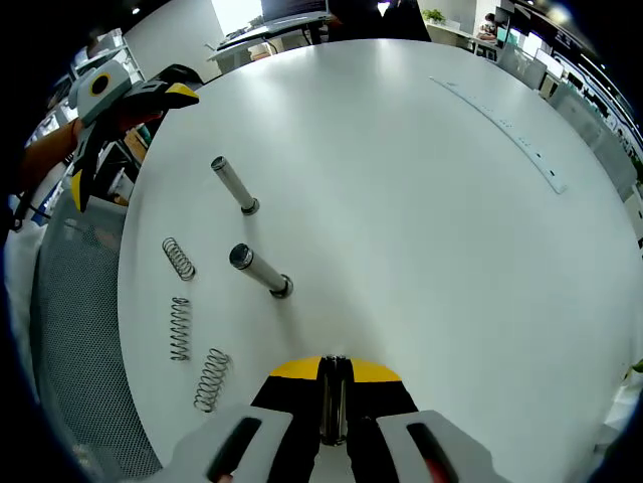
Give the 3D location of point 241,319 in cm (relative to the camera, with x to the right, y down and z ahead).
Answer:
(-6.4, 4.4, 13.9)

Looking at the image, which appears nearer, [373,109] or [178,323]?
[178,323]

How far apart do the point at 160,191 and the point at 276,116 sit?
0.618ft

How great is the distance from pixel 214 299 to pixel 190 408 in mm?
101

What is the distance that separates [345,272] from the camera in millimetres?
144

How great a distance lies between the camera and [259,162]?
0.195m

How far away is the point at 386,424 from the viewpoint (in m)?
0.054

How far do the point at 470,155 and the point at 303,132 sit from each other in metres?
0.185

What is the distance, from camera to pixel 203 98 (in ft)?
1.088

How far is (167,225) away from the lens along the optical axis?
0.184m

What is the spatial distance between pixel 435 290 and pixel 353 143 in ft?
0.511

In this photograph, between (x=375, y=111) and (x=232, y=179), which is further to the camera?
(x=375, y=111)

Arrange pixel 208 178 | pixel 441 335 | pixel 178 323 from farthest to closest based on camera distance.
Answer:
pixel 208 178 → pixel 178 323 → pixel 441 335

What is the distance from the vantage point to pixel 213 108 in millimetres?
285

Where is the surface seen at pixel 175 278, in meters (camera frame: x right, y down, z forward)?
(-0.144, 0.019, 0.158)

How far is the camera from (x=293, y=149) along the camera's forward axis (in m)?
0.196

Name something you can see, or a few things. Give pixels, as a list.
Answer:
- pin [332,395]

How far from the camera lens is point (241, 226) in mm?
168
